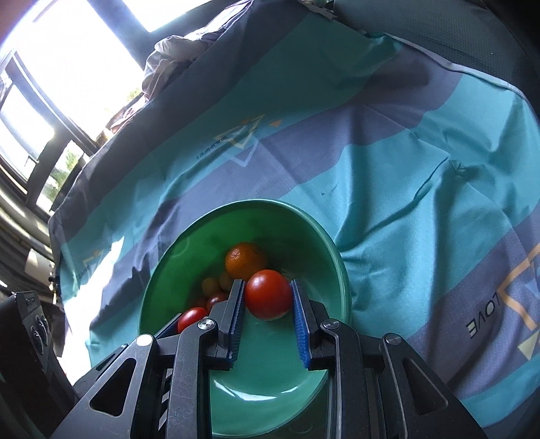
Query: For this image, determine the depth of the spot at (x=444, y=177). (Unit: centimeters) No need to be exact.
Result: 18 cm from the camera.
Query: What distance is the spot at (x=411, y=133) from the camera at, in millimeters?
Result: Approximately 252 mm.
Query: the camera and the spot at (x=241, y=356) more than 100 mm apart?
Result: Yes.
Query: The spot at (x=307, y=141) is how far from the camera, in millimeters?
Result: Maybe 326 mm.
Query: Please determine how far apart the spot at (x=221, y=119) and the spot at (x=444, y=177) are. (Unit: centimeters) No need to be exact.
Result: I get 49 cm.
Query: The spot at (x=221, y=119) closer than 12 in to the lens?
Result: No.
